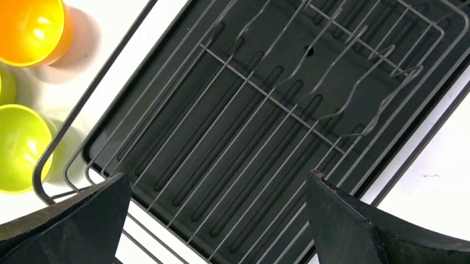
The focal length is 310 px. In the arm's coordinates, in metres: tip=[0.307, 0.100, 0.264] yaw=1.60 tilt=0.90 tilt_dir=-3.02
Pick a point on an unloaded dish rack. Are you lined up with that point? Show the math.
Unloaded dish rack: at (205, 160)
Spot straight below the gripper: (243, 162)
Gap right in the image ≈ -0.046 m
Gap up in the image ≈ 0.000 m
Image right, in the arm's axes = (cos(yaw), sin(yaw)) = (cos(1.60), sin(1.60)) = (-0.029, 1.000)
Image up, in the arm's axes = (-sin(yaw), cos(yaw)) = (-1.000, -0.029)
Move = gap right × image right + gap up × image up = -0.046 × (-0.029, 1.000) + 0.000 × (-1.000, -0.029) = (0.001, -0.046) m
Goal = tip + move = (0.307, 0.100) + (0.001, -0.046) = (0.308, 0.054) m
Distance to move = √(0.001² + (-0.046)²) = 0.046 m
Lined up (within 0.02 m)? 0.046 ≥ 0.02, so no
